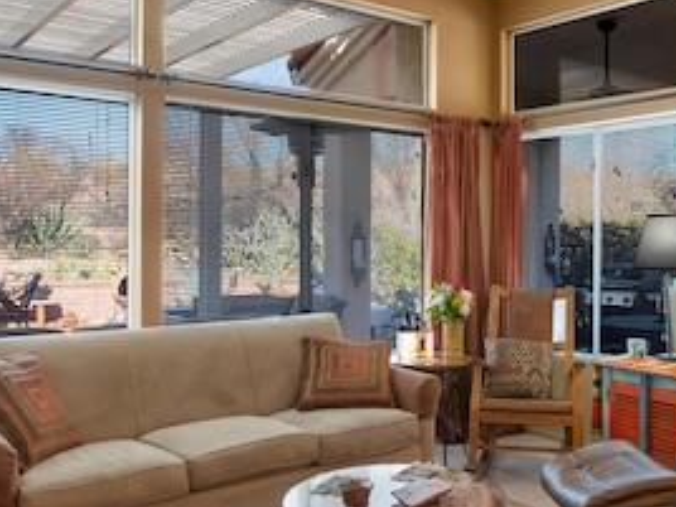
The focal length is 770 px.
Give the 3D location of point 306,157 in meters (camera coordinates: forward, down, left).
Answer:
(5.05, -0.62, 0.18)

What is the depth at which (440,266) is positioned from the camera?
542 centimetres

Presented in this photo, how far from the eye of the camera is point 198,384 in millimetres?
4022

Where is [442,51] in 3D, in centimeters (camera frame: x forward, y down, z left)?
(551, -147, -78)

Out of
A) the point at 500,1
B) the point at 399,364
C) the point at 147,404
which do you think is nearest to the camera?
the point at 147,404

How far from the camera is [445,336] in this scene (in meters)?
5.00

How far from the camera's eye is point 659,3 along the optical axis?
15.4ft

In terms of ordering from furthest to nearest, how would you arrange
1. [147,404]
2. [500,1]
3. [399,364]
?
[500,1], [399,364], [147,404]

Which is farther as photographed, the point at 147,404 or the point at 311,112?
the point at 311,112

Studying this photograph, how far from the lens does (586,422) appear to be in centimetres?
448

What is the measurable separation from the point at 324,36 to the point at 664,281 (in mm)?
2706

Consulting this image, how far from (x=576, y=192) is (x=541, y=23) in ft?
4.21

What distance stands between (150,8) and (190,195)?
3.44 feet

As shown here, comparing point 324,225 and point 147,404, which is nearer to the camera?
point 147,404

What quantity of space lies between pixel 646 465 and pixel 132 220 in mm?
2924

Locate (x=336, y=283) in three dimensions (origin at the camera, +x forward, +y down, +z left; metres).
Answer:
(5.23, 0.20, -0.01)

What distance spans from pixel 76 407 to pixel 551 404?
8.07 feet

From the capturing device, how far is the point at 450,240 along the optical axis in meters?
5.44

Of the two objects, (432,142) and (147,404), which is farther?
(432,142)

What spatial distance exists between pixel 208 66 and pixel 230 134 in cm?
42

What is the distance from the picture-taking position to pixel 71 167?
425 centimetres

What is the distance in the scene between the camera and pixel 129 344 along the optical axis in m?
3.94

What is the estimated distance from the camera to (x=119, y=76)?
427 centimetres
